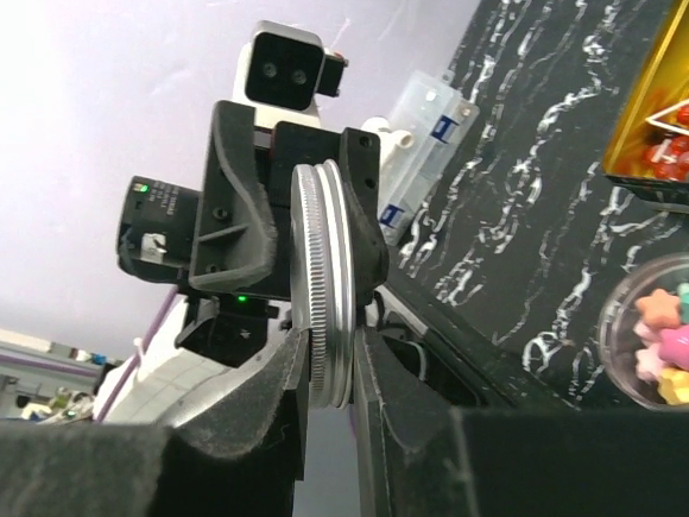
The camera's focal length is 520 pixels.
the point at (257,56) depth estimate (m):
0.297
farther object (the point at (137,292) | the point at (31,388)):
point at (31,388)
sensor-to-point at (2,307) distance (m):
0.667
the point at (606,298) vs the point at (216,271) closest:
point at (216,271)
